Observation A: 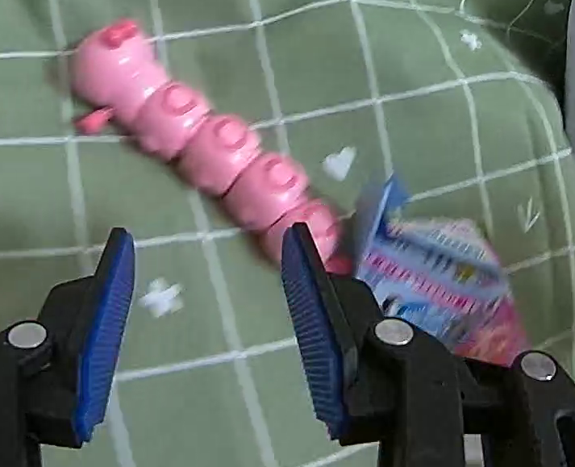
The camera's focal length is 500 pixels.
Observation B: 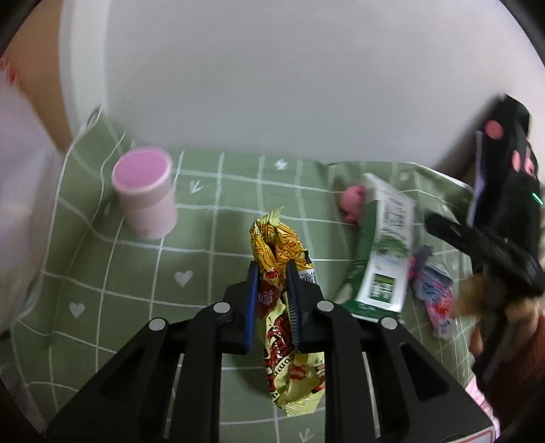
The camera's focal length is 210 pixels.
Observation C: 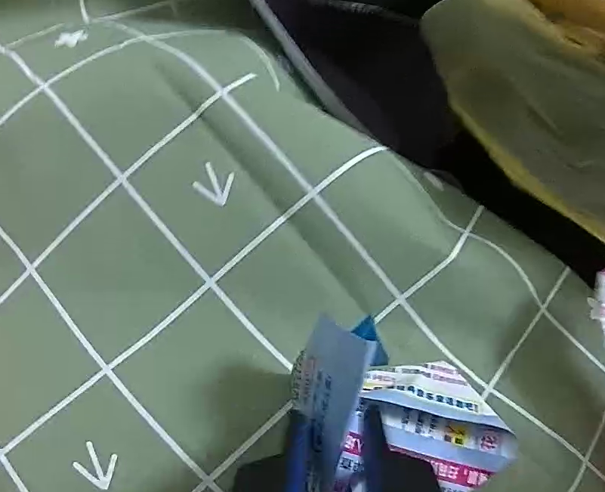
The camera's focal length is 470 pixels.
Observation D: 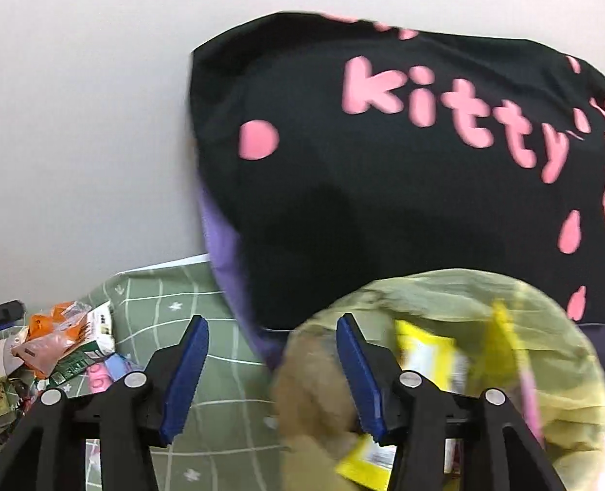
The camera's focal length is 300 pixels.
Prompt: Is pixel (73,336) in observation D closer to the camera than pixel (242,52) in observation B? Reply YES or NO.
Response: NO

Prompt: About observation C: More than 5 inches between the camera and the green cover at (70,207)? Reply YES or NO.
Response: YES

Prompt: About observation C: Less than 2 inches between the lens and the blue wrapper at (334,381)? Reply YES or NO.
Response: NO

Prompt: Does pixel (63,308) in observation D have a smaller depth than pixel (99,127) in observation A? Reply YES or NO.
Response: NO

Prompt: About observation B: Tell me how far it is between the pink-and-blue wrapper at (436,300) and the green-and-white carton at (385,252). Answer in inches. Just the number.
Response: 5.4

